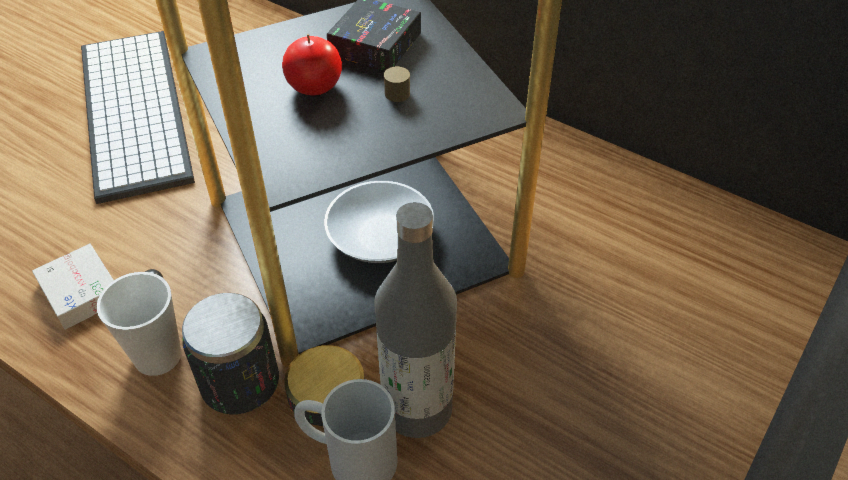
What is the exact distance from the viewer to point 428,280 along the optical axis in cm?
72.4

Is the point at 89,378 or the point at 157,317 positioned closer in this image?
the point at 157,317

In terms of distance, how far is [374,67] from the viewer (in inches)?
35.72

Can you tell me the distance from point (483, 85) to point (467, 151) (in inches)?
11.54

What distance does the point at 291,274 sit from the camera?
1022 mm

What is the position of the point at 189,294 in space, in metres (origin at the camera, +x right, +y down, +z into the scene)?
(-0.283, 0.066, 1.010)

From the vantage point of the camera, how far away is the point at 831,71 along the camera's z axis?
3.071 ft

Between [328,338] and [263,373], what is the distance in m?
0.11

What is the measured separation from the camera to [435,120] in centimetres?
85.0

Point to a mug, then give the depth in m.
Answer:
[356,421], 0.862 m

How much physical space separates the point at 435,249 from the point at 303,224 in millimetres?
175

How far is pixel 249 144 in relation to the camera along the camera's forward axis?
695mm

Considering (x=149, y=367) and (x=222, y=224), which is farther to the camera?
(x=222, y=224)

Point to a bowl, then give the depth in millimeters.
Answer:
(369, 219), 1077 millimeters

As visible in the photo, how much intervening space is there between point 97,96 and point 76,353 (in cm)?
45.1

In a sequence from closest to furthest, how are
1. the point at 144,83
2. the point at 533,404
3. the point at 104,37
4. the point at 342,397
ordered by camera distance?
the point at 342,397
the point at 533,404
the point at 144,83
the point at 104,37

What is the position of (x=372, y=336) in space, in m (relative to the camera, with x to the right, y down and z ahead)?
(-0.060, 0.112, 0.968)

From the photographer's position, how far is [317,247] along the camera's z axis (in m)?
1.05

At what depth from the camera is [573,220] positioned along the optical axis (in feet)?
3.58
